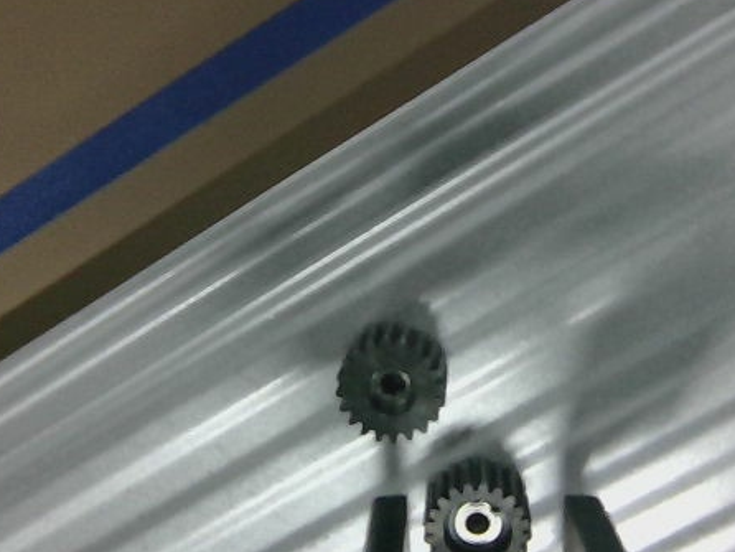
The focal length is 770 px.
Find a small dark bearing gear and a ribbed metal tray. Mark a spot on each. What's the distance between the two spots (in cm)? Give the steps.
Small dark bearing gear: at (394, 371), depth ≈ 15.0 cm
Ribbed metal tray: at (664, 218), depth ≈ 15.0 cm
Difference in the image plane ≈ 6.1 cm
Depth difference = 15.0 − 15.0 = 0.0 cm
Straight-line distance = √(difference in the image plane² + depth difference²) = √(6.1² + 0.0²) = 6.1 cm
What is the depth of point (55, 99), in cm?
15.6
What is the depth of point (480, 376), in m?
0.157
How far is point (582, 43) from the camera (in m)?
0.141
